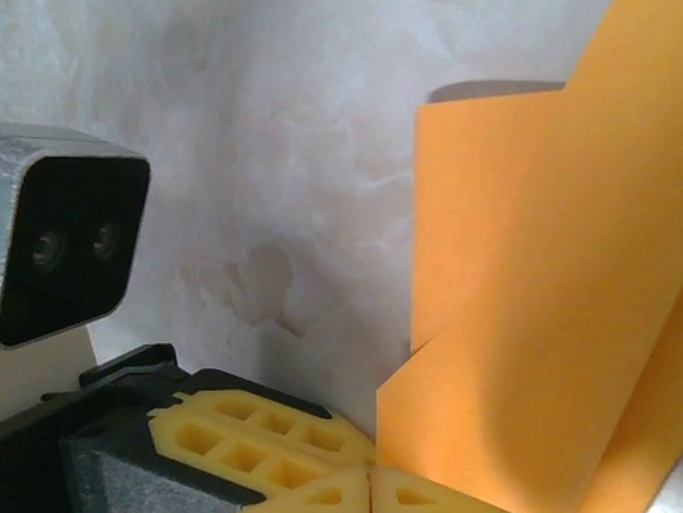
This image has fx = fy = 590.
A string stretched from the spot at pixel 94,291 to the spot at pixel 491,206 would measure 97 mm.
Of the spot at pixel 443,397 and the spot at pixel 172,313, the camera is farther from the spot at pixel 172,313.
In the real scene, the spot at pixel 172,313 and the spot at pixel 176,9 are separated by 114 mm, point to point.
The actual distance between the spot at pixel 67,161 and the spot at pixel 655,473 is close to 125 mm.
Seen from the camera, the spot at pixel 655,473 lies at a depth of 92 mm.
